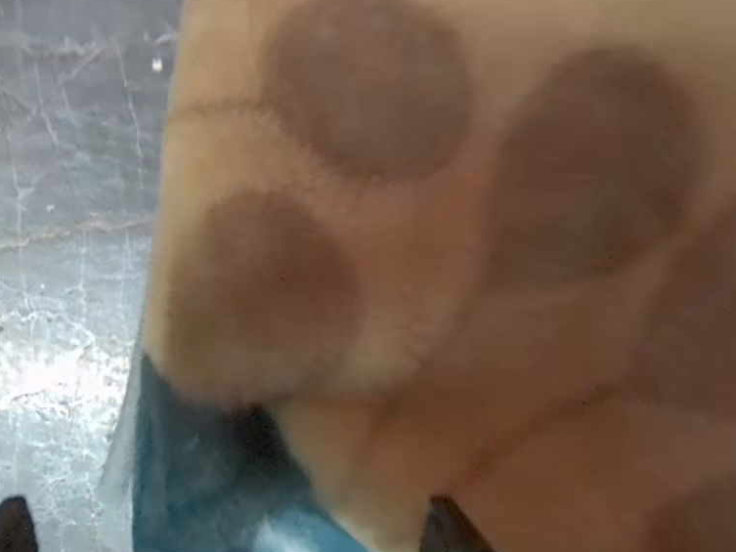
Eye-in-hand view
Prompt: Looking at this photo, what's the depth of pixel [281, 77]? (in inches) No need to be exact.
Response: Approximately 5 in.

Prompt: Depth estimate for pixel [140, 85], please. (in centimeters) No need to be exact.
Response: Approximately 17 cm.

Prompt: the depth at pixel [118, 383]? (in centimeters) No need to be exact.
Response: Approximately 19 cm.

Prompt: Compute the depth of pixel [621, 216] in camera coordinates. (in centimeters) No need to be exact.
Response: Approximately 13 cm.

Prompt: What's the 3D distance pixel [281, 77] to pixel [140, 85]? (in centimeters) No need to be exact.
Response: Approximately 7 cm.

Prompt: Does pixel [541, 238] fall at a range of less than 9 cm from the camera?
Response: No.

